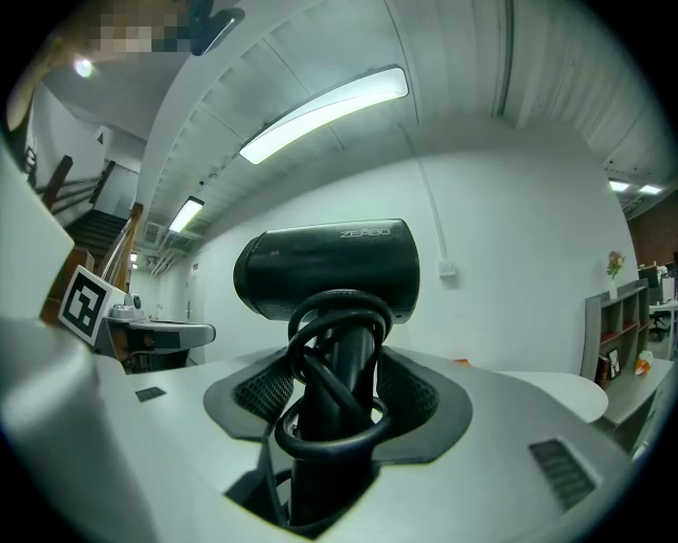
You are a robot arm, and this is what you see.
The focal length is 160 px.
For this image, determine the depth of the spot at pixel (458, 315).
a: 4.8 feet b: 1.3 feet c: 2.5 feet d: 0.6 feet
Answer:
c: 2.5 feet
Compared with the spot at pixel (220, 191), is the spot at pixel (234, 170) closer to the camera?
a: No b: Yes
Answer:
b: Yes
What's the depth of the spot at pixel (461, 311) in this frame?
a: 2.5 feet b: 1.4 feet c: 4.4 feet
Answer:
a: 2.5 feet
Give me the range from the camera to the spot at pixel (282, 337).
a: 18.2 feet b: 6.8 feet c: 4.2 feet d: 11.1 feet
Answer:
c: 4.2 feet
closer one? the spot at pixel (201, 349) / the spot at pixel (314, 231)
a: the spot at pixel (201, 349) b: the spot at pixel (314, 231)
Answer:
b: the spot at pixel (314, 231)
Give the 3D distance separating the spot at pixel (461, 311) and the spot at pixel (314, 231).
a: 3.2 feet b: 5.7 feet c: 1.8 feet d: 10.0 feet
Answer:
a: 3.2 feet
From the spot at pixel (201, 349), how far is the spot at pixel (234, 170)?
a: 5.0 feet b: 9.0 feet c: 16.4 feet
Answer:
b: 9.0 feet
